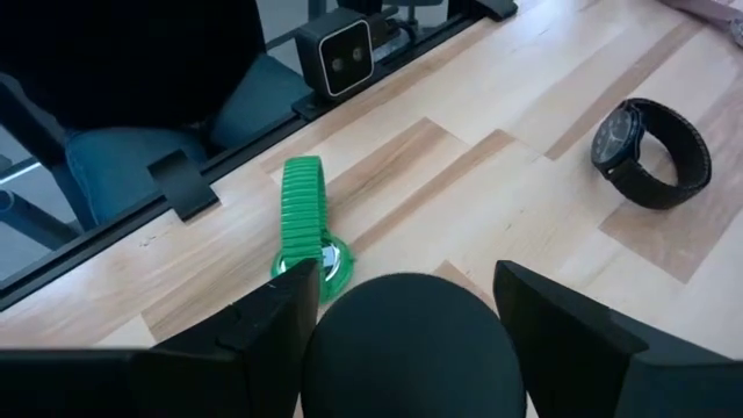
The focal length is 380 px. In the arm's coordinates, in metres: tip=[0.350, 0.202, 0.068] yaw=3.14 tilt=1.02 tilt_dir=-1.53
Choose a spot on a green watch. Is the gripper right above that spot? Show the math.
Green watch: at (308, 239)
Going straight down, the gripper lands at: (404, 359)
Gap right in the picture ≈ -0.043 m
Gap up in the picture ≈ 0.046 m
Picture right, in the arm's axes = (cos(yaw), sin(yaw)) = (cos(3.14), sin(3.14)) = (-1.000, 0.002)
Picture up, in the arm's axes = (-sin(yaw), cos(yaw)) = (-0.002, -1.000)
Move = gap right × picture right + gap up × picture up = -0.043 × (-1.000, 0.002) + 0.046 × (-0.002, -1.000) = (0.043, -0.046) m
Target = tip + move = (0.350, 0.202) + (0.043, -0.046) = (0.393, 0.156) m
Distance to move = √(0.043² + (-0.046)²) = 0.063 m
Lined up (within 0.02 m)? 0.063 ≥ 0.02, so no
